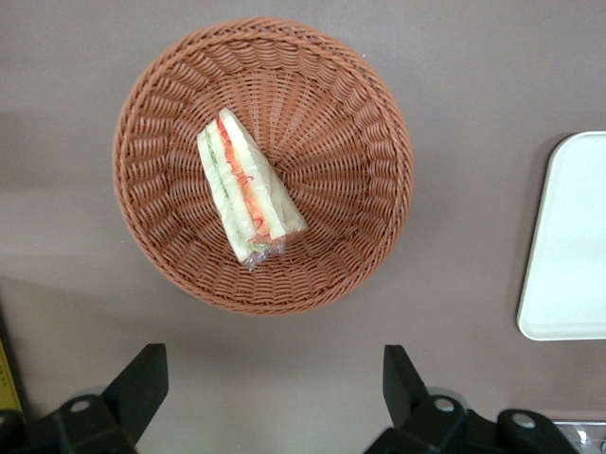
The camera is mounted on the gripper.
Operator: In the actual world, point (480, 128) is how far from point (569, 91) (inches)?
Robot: 3.7in
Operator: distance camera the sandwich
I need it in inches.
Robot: 12.4in
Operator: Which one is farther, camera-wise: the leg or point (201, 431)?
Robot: This image doesn't seem to have a leg in it.
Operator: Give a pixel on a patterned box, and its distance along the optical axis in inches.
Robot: I can't spot any patterned box.
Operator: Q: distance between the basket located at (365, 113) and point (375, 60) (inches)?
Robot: 2.5in
